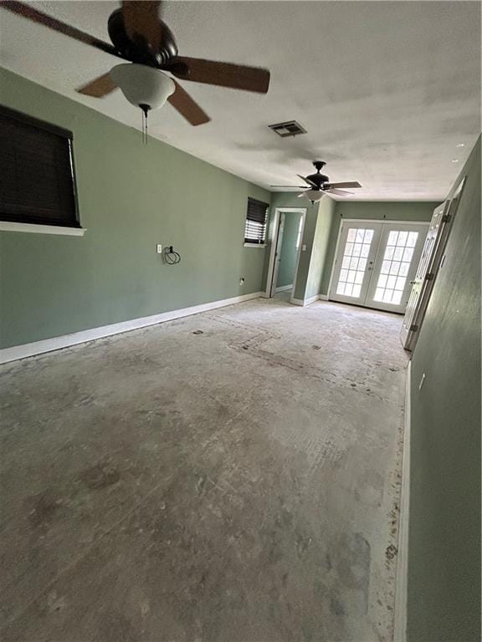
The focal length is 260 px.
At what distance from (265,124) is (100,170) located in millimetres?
1821

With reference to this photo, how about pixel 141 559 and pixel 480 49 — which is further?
pixel 480 49

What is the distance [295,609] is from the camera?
39.8 inches

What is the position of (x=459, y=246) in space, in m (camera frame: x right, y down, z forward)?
(1.80, -0.62, 2.15)

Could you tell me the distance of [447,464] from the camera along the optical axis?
3.26 ft

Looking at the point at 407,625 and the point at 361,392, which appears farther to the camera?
the point at 361,392

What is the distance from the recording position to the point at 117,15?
3.87 ft

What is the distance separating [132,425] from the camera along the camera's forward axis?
1875 millimetres

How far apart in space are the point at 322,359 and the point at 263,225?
12.8ft

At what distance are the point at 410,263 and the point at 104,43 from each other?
20.5ft

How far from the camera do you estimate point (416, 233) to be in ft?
18.3

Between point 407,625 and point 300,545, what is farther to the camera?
point 300,545

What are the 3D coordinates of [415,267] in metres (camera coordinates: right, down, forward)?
(3.78, -1.17, 5.66)

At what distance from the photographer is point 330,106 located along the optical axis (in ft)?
7.04

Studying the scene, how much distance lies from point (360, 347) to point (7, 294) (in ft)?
13.7

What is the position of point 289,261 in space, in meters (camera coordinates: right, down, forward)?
(1.41, -1.72, 7.50)

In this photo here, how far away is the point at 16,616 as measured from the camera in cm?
93

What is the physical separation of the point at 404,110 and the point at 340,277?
470 cm

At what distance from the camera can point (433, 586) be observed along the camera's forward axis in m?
0.83

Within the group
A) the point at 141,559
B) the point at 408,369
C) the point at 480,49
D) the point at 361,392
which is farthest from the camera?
the point at 408,369

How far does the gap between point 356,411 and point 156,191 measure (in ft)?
11.6

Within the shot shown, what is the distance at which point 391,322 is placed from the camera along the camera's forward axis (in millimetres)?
5270

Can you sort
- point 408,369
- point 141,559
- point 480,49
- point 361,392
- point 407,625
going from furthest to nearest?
point 408,369
point 361,392
point 480,49
point 141,559
point 407,625
